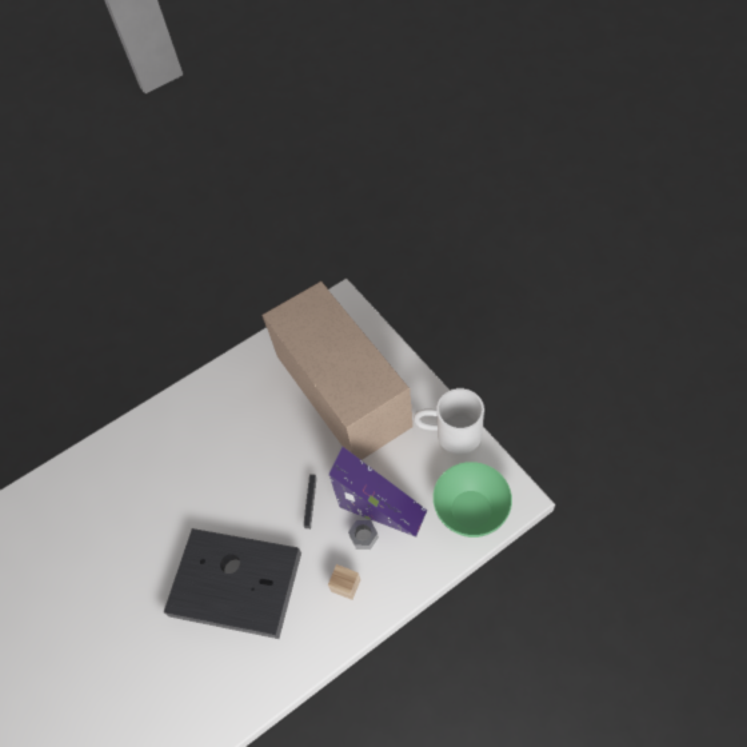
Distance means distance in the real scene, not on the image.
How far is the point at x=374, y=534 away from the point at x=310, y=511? 11 cm
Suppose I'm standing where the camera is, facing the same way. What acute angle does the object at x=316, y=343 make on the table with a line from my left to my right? 56 deg
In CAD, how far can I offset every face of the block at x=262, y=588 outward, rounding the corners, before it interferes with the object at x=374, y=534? 7 cm
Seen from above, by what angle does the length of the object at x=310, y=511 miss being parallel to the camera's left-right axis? 86 deg
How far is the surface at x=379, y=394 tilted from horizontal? 0 deg
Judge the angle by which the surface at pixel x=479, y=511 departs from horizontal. 0 deg
